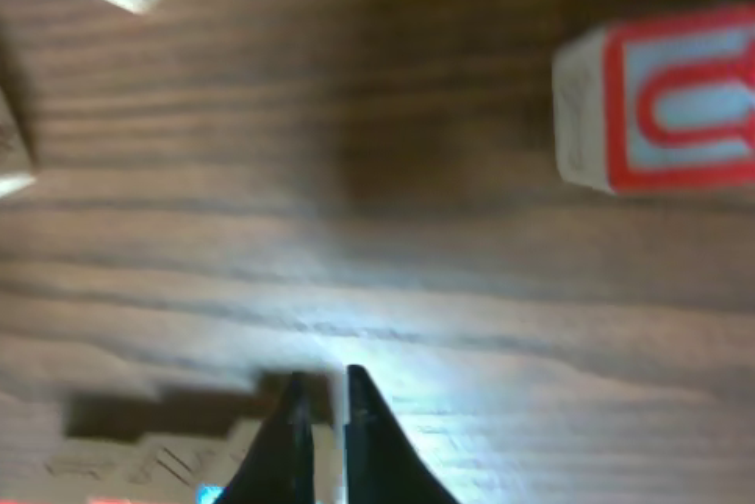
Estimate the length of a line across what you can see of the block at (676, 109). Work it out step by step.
Real span ≈ 3.0 cm
Edge pixels: (669, 17), (683, 187)
Span in the image = √((683 - 669)² + (187 - 17)²) = 171 px
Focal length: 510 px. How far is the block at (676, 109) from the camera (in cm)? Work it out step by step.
Depth = focal length · real span / span in the image = 510 · 3.0 / 171 = 8.9 cm
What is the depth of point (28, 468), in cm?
16.7
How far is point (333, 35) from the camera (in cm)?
12.7
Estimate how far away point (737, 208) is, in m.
0.118
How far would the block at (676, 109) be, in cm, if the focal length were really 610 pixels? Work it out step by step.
Depth = focal length · real span / span in the image = 610 · 3.0 / 171 = 10.7 cm
